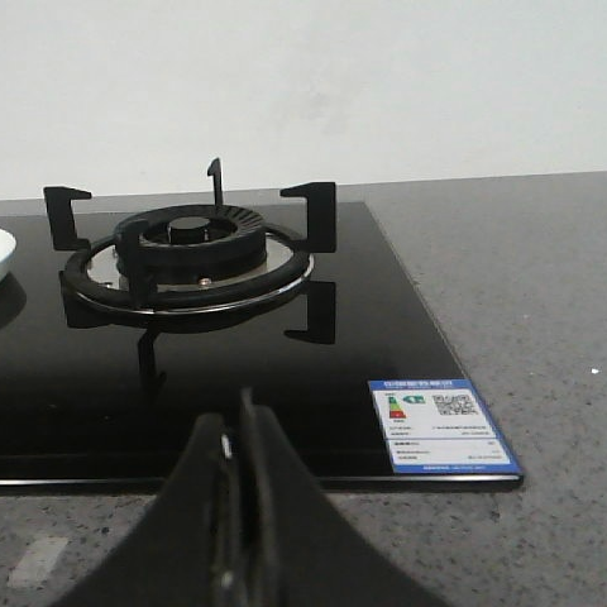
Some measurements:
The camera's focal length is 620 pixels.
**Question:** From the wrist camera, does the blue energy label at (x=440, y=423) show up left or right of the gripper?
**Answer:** Right, no doubt.

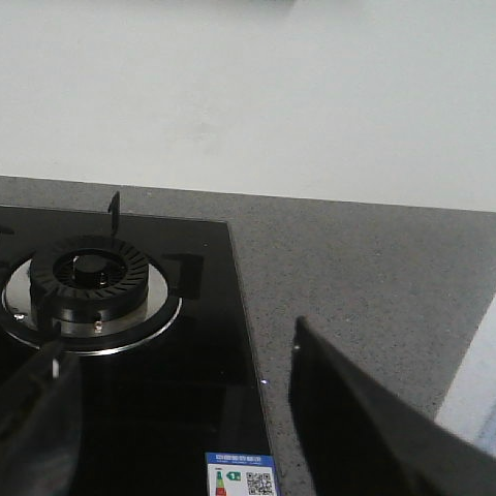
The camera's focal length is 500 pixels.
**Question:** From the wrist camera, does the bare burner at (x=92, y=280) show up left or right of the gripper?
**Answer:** Left, no doubt.

